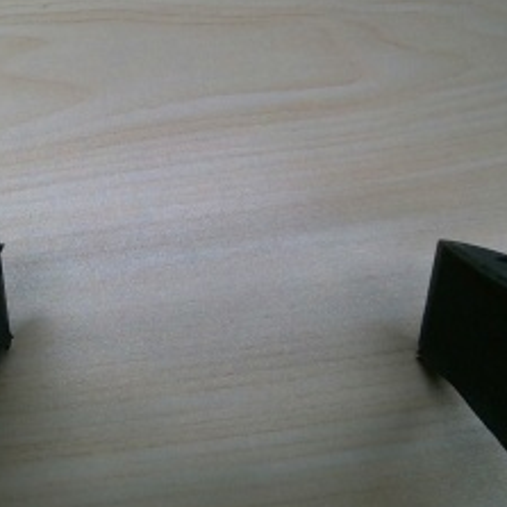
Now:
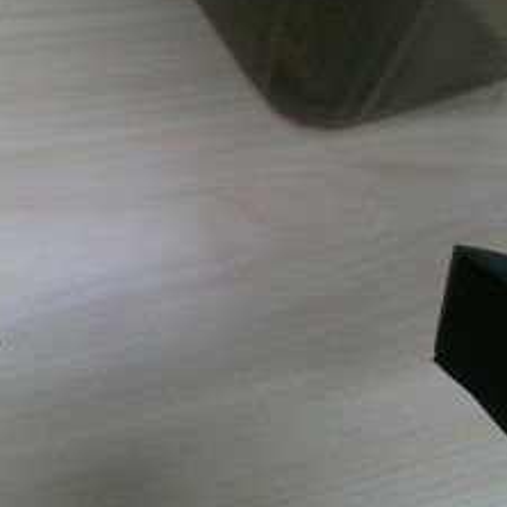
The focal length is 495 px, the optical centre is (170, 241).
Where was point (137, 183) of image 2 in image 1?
[237, 0]
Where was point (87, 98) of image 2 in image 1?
out of view
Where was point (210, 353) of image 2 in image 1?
[331, 181]
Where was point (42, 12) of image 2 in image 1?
out of view
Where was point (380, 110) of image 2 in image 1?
out of view
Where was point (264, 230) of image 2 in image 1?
[398, 55]
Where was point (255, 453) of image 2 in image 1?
[395, 298]
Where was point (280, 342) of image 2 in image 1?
[424, 175]
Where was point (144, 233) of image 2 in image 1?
[246, 50]
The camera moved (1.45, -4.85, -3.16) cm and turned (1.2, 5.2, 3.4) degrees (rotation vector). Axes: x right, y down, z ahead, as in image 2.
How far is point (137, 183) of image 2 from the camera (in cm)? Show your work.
In image 1: (237, 0)
Lens distortion: small
Without the rotation = (237, 0) rotated by (-1.2, -5.2, -3.4) degrees = (177, 12)
Disparity in y = 12 - 183 = -171 px
Pixels from centre = 12 - 241 = -229 px
Depth = (focal length × move down - pixels from centre × move ahead) / disparity = (495 × (-4.85) - (-229) × (-3.16)) / (-171) = (-2400.75 - 723.64) / (-171) = -3124.39 / (-171) = 18.3 cm
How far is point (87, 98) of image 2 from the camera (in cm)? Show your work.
In image 1: out of view, so can't triangulate
Estimated depth ≈ 20.0 cm
